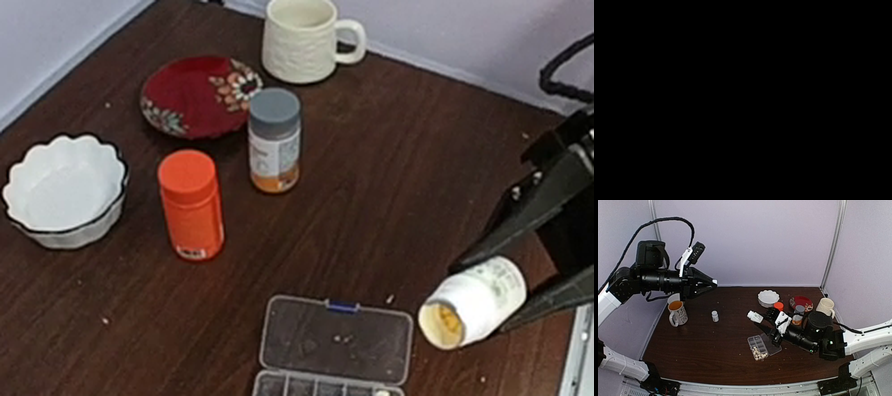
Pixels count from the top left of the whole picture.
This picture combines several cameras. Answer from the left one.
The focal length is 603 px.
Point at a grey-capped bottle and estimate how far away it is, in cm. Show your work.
Position in the image: (272, 142)
Endpoints: (249, 141), (299, 141)
Apparent span = 299 − 249 = 50 px
Actual span ≈ 5.0 cm
Depth = focal length × actual span ÷ apparent span = 603 × 5.0 ÷ 50 = 60.3 cm
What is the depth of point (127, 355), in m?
0.502
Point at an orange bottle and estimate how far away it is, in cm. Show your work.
Position in the image: (192, 206)
Endpoints: (163, 211), (221, 199)
Apparent span = √((221 − 163)² + (211 − 199)²) = 59 px
Actual span ≈ 5.5 cm
Depth = focal length × actual span ÷ apparent span = 603 × 5.5 ÷ 59 = 56.2 cm
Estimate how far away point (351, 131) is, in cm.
73.1
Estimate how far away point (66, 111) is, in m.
0.720
